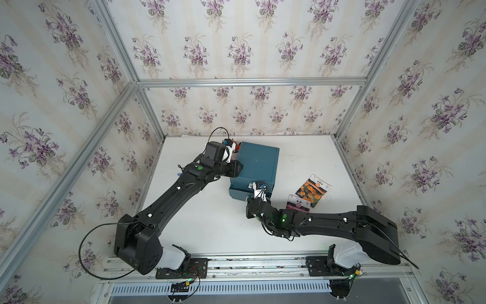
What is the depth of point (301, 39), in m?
0.846
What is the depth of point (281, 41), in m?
0.852
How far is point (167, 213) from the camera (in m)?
0.543
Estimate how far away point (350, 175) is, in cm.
106.3
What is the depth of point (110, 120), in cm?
74.0
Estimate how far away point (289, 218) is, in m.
0.593
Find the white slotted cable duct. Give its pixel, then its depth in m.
(318, 285), 0.714 m
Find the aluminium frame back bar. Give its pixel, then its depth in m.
(215, 81), 0.969 m
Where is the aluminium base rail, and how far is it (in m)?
(246, 266), 0.764 m
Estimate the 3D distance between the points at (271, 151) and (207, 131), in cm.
54.3
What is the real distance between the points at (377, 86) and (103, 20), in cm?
125.7
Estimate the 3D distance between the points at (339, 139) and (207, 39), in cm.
102.0
